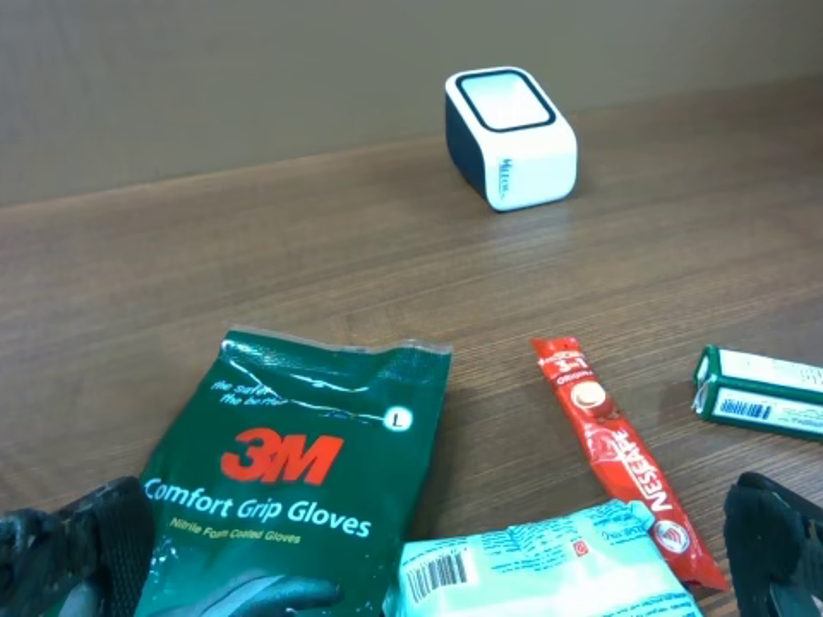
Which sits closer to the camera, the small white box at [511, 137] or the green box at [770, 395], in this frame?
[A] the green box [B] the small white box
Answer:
[A]
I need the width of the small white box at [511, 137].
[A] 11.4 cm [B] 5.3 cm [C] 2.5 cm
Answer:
[A]
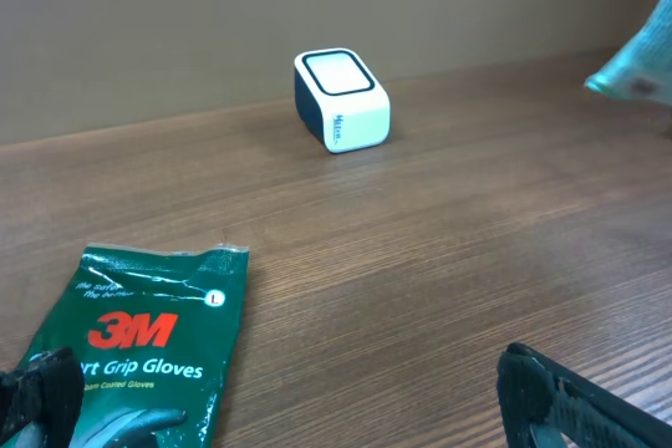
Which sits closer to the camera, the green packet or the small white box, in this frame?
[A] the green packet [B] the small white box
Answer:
[A]
